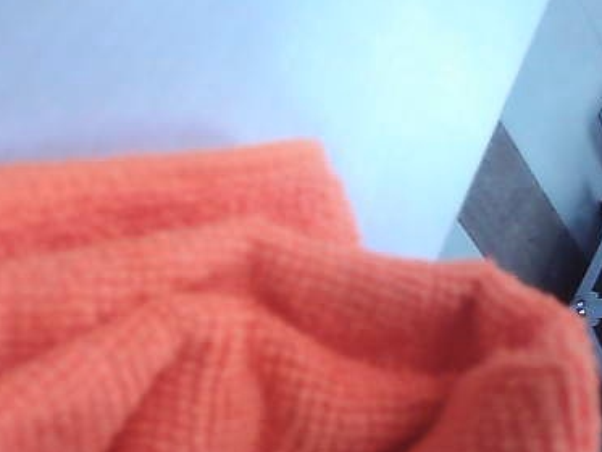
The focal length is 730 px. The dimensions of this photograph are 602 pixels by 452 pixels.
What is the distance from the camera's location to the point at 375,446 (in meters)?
0.083

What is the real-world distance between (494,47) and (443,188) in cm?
4.6

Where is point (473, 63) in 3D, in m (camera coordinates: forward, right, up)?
(0.184, 0.042, 0.040)

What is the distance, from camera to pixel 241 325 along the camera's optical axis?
0.287 feet

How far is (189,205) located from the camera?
0.321 ft

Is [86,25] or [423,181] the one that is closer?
[86,25]

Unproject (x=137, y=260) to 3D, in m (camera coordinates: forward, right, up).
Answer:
(0.088, -0.020, -0.004)

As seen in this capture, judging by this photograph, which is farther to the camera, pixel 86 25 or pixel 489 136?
pixel 489 136

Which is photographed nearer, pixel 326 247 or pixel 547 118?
pixel 326 247

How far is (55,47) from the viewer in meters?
0.101

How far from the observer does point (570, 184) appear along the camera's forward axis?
2.101 m

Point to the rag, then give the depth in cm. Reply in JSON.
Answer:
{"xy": [189, 386], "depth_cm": 8.2}

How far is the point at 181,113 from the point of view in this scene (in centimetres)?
11.6

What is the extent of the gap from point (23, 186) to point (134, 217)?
14mm

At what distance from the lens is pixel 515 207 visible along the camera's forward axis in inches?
73.69

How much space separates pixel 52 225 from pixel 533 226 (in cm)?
193.6

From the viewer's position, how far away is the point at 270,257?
9.4 cm

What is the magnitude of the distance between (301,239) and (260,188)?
0.45 inches
